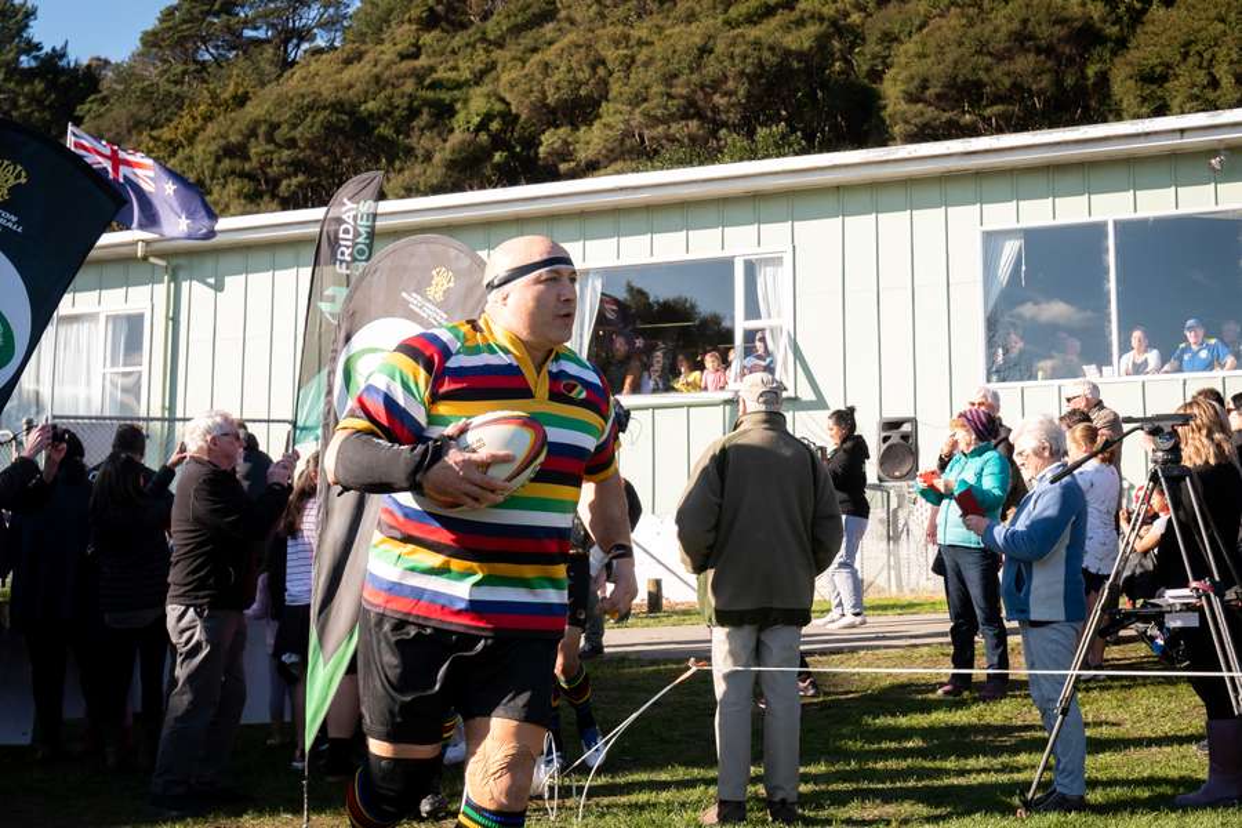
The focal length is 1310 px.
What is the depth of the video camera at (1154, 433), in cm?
555.1
